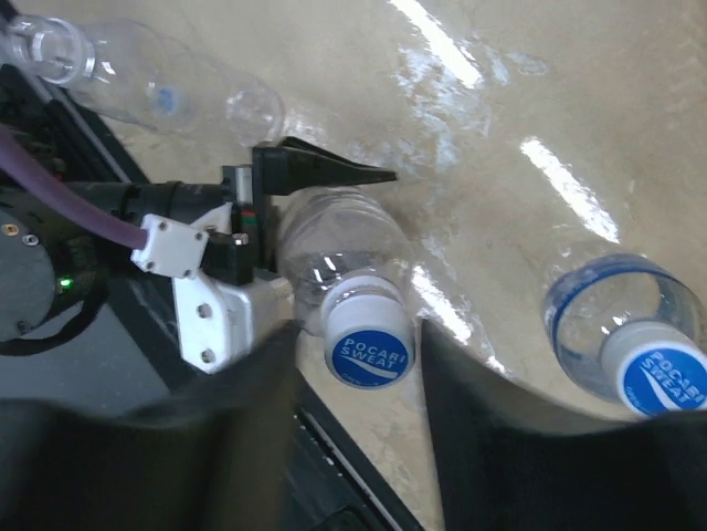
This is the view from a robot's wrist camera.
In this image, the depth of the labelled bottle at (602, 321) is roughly 18 cm.
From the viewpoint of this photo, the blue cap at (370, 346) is 14 cm away.
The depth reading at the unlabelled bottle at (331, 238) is 18 cm.
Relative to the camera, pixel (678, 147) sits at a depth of 30 cm.
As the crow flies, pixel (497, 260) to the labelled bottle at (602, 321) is 18 cm.
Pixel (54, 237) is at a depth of 17 cm.
